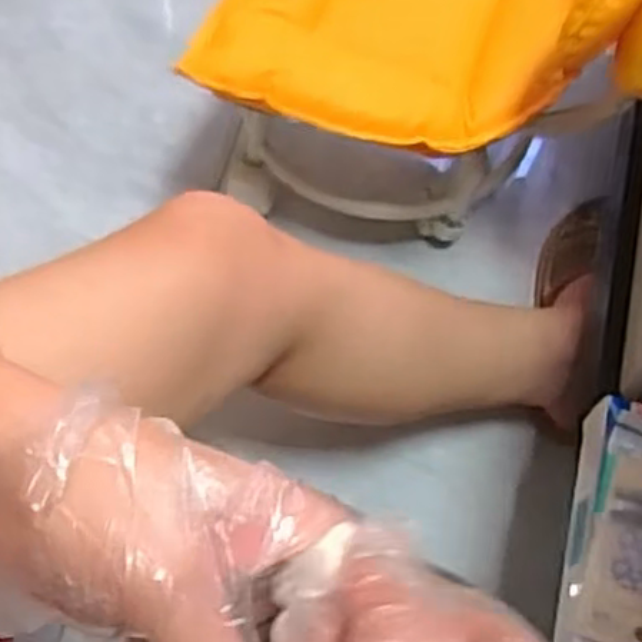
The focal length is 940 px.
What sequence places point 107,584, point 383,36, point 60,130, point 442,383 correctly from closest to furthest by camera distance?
point 107,584 < point 442,383 < point 383,36 < point 60,130

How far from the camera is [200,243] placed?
544 mm

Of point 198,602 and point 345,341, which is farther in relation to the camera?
point 345,341

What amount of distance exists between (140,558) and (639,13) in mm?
539

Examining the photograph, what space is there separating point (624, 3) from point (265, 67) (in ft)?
0.84

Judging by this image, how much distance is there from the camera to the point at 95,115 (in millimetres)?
972

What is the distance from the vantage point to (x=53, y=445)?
224mm

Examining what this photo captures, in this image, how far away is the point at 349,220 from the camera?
87.9cm

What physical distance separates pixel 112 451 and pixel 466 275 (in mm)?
763

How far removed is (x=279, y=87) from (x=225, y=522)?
55.0cm

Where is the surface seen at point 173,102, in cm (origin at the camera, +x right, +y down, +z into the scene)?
(-15.6, -22.8, 97.4)

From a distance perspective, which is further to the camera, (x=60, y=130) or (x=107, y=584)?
(x=60, y=130)

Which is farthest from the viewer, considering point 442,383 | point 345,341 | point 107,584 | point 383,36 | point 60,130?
point 60,130

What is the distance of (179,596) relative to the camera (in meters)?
0.22

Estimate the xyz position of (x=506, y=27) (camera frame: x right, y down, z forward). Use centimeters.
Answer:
(14.6, -23.7, 79.3)

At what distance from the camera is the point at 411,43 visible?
790mm

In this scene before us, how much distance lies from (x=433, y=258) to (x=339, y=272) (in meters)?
0.34

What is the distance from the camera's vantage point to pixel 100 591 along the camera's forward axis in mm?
220

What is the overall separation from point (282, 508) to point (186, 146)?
762 mm

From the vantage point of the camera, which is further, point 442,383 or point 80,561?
point 442,383

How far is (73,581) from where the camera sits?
0.727 feet

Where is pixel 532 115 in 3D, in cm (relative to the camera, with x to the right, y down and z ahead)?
(15.6, -15.5, 74.2)

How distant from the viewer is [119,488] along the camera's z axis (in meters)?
0.23
